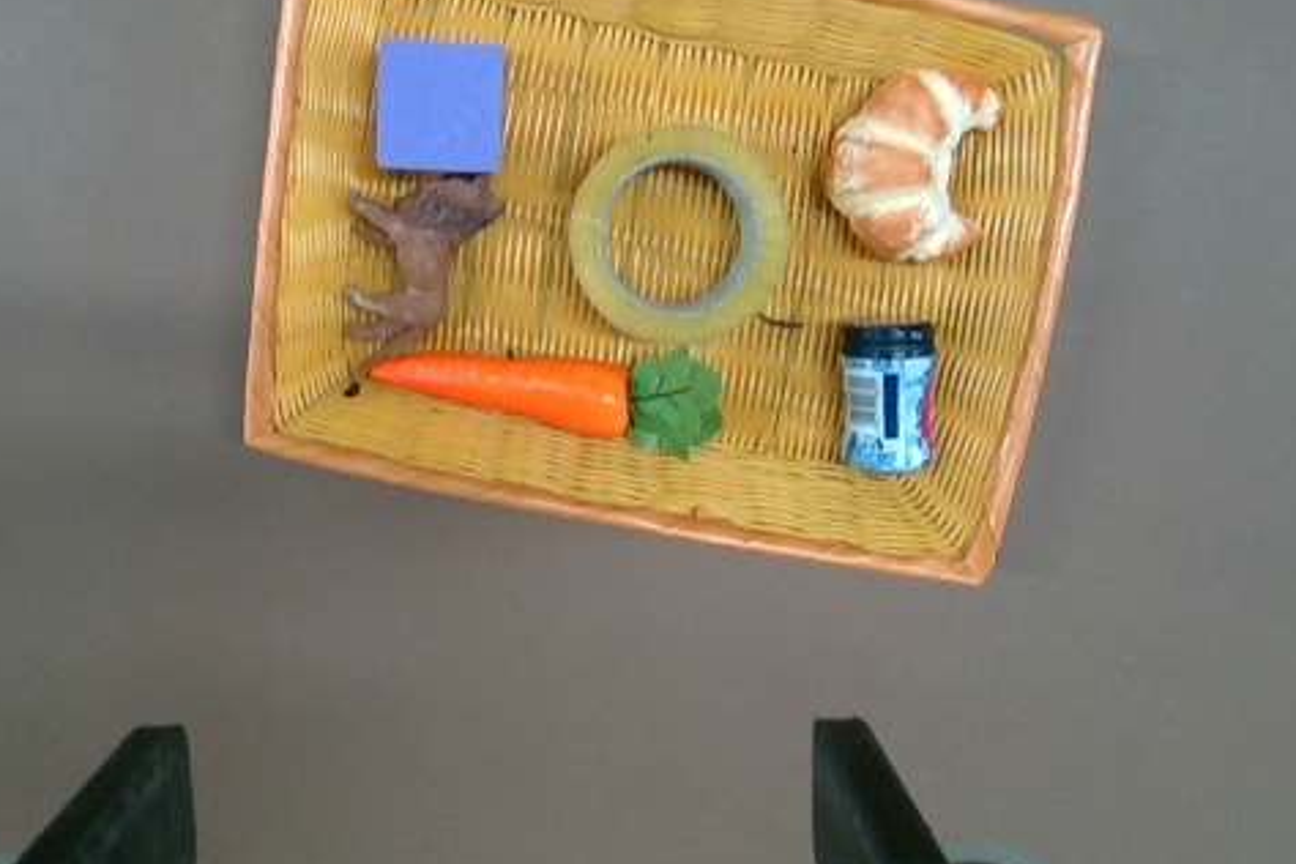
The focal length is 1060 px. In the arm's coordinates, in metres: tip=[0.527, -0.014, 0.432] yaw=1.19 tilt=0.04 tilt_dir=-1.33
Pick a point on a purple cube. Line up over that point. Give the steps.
Purple cube: at (438, 88)
Spot straight below the gripper: (575, 352)
Gap right in the image ≈ -0.063 m
Gap up in the image ≈ 0.138 m
Image right, in the arm's axes = (cos(yaw), sin(yaw)) = (cos(1.19), sin(1.19)) = (0.372, 0.928)
Image up, in the arm's axes = (-sin(yaw), cos(yaw)) = (-0.928, 0.372)
Move = gap right × image right + gap up × image up = -0.063 × (0.372, 0.928) + 0.138 × (-0.928, 0.372) = (-0.152, -0.007) m
Target = tip + move = (0.527, -0.014) + (-0.152, -0.007) = (0.375, -0.021) m
Length of the move = √((-0.152)² + (-0.007)²) = 0.152 m
Lined up already (within 0.02 m)? 0.152 ≥ 0.02, so no
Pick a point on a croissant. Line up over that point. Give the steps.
Croissant: at (887, 173)
Spot straight below the gripper: (575, 352)
Gap right in the image ≈ 0.158 m
Gap up in the image ≈ 0.095 m
Image right, in the arm's axes = (cos(yaw), sin(yaw)) = (cos(1.19), sin(1.19)) = (0.372, 0.928)
Image up, in the arm's axes = (-sin(yaw), cos(yaw)) = (-0.928, 0.372)
Move = gap right × image right + gap up × image up = 0.158 × (0.372, 0.928) + 0.095 × (-0.928, 0.372) = (-0.029, 0.182) m
Target = tip + move = (0.527, -0.014) + (-0.029, 0.182) = (0.498, 0.168) m
Length of the move = √((-0.029)² + 0.182²) = 0.184 m
Lined up already (within 0.02 m)? 0.184 ≥ 0.02, so no
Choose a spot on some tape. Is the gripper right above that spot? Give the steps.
Tape: at (712, 151)
Spot straight below the gripper: (575, 352)
Gap right in the image ≈ 0.071 m
Gap up in the image ≈ 0.107 m
Image right, in the arm's axes = (cos(yaw), sin(yaw)) = (cos(1.19), sin(1.19)) = (0.372, 0.928)
Image up, in the arm's axes = (-sin(yaw), cos(yaw)) = (-0.928, 0.372)
Move = gap right × image right + gap up × image up = 0.071 × (0.372, 0.928) + 0.107 × (-0.928, 0.372) = (-0.073, 0.106) m
Target = tip + move = (0.527, -0.014) + (-0.073, 0.106) = (0.454, 0.092) m
Length of the move = √((-0.073)² + 0.106²) = 0.129 m
Lined up (within 0.02 m)? 0.129 ≥ 0.02, so no
